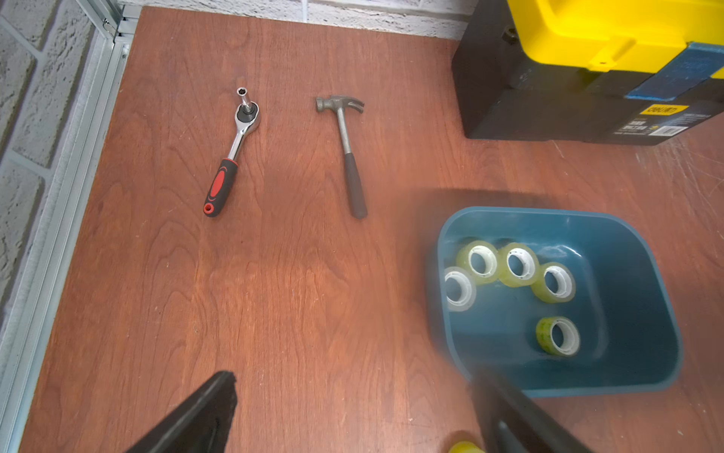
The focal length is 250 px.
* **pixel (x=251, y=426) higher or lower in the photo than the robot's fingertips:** lower
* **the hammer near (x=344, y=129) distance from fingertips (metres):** 0.305
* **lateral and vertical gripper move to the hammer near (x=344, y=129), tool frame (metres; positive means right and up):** (-0.017, 0.050)
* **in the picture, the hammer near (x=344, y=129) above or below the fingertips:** above
